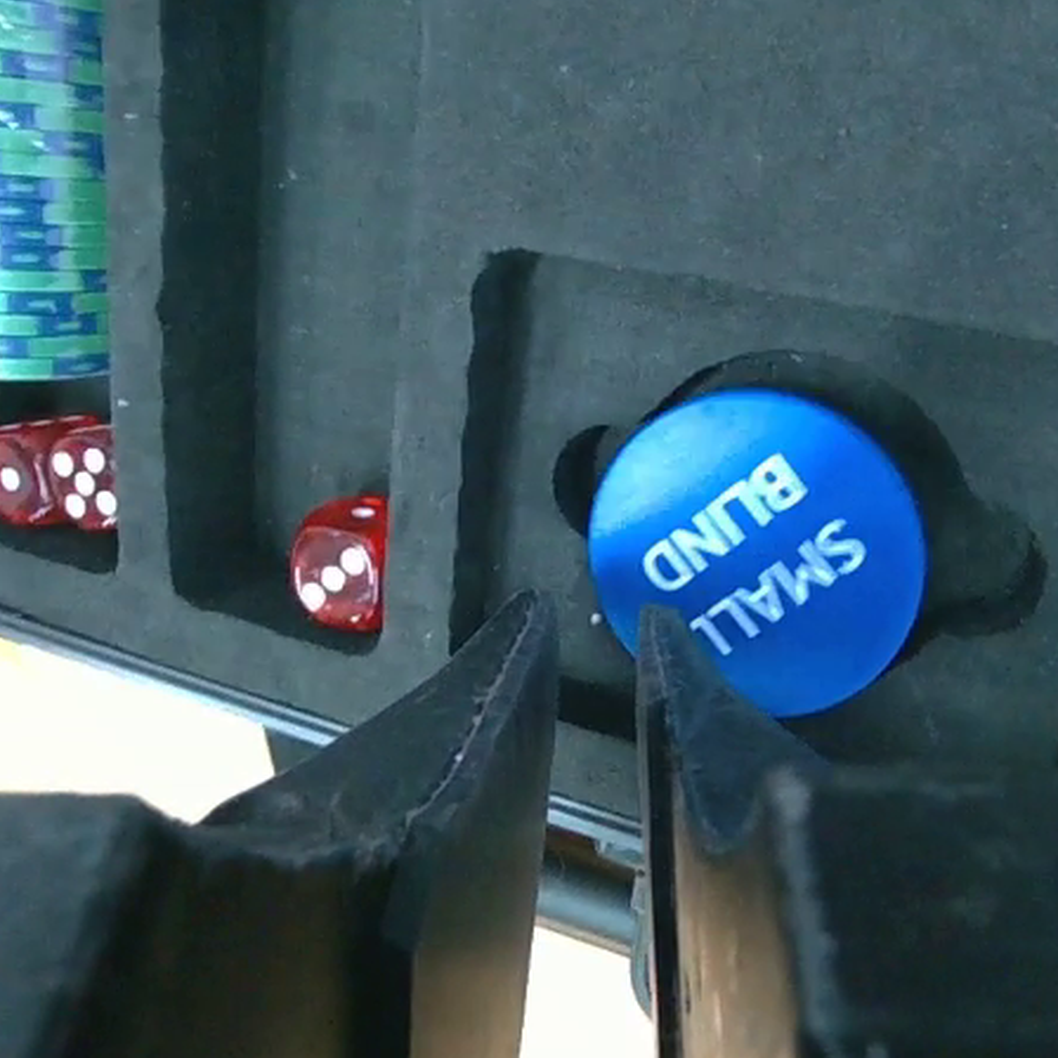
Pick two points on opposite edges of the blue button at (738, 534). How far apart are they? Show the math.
Real size: about 4.9 cm
Opposite edges: (605, 474), (915, 613)
Apparent size = sqrt((915 - 605)^2 + (613 - 474)^2) = 340 px
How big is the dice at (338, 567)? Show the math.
Real size: about 2.1 cm
Opposite edges: (338, 499), (338, 629)
Apparent size = 629 - 499 = 130 px
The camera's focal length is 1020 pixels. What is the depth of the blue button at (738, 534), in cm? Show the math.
Distance = focal length * real size / apparent size = 1020 * 4.9 / 340 = 14.7 cm
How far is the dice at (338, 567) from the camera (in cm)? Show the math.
Distance = focal length * real size / apparent size = 1020 * 2.1 / 130 = 16.5 cm
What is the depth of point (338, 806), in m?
0.073
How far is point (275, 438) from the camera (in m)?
0.180
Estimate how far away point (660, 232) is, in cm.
12.8
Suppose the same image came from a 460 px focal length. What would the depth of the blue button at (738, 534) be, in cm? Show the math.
Distance = focal length * real size / apparent size = 460 * 4.9 / 340 = 6.6 cm
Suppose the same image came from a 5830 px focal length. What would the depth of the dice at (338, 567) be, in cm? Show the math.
Distance = focal length * real size / apparent size = 5830 * 2.1 / 130 = 94.2 cm
